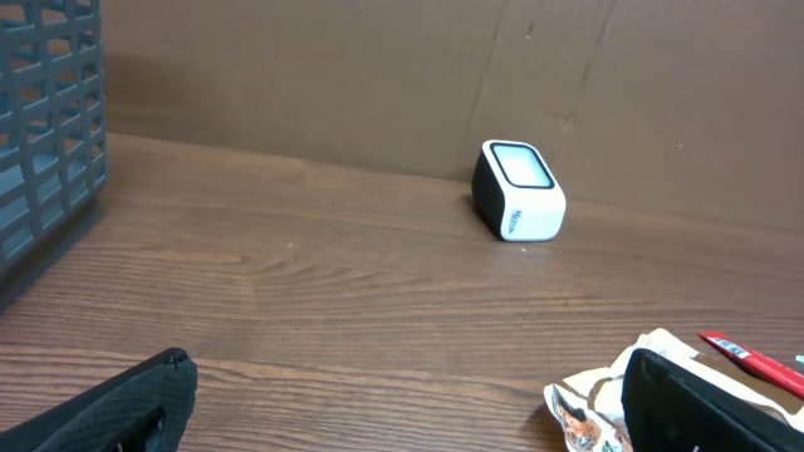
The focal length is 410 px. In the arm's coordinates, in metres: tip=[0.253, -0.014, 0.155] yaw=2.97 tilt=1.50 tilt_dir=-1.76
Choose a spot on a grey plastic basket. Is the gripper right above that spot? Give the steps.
Grey plastic basket: pixel (44, 114)
Where the gripper would land: below the image
Gap right in the image: about -0.245 m
Gap up in the image: about 0.214 m
Image right, in the arm's axes = (cos(yaw), sin(yaw)) = (cos(2.97), sin(2.97)) = (-0.985, 0.171)
Image up, in the arm's axes = (-sin(yaw), cos(yaw)) = (-0.171, -0.985)
Move = gap right * image right + gap up * image up = -0.245 * (-0.985, 0.171) + 0.214 * (-0.171, -0.985) = (0.205, -0.253) m
Goal = tip + move = (0.253, -0.014) + (0.205, -0.253) = (0.458, -0.267) m
Length of the move = sqrt(0.205^2 + (-0.253)^2) = 0.326 m
Lined up (within 0.02 m)? 0.326 >= 0.02, so no
